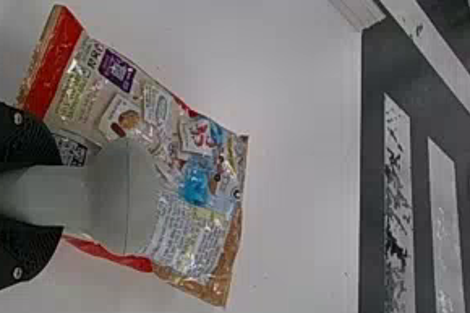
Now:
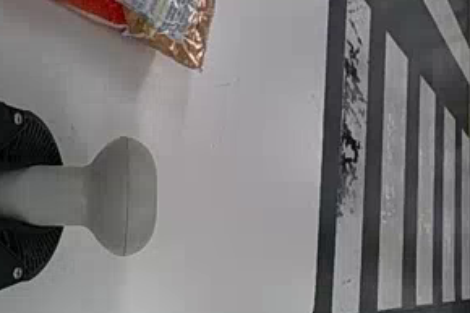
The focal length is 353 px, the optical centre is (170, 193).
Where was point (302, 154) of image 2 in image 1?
out of view
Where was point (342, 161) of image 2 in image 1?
[388, 271]
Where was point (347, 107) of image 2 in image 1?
[390, 214]
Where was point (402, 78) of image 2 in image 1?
[450, 183]
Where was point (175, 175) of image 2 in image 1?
out of view
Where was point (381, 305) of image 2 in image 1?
out of view
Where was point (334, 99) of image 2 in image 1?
[373, 203]
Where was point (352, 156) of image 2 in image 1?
[399, 265]
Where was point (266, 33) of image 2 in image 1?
[296, 223]
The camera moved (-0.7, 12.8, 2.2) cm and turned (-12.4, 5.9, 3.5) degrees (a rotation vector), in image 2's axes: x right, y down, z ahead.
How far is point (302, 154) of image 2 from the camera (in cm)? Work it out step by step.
In image 1: out of view, so can't triangulate
Depth by eye ≈ 47.4 cm
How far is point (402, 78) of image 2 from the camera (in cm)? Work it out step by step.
In image 1: (450, 183)
Lens distortion: small
Without the rotation = (450, 183) rotated by (12.4, -5.9, -3.5) degrees = (400, 93)
Parallax in y = 93 − 78 = 15 px
Pixels from centre = 93 − 193 = -100 px
Depth = (focal length × move down − pixels from centre × move ahead) / parallax = (353 × 12.8 − (-100) × 2.2) / 15 = (4518.4 − (-220)) / 15 = 4738.4 / 15 = 315.9 cm
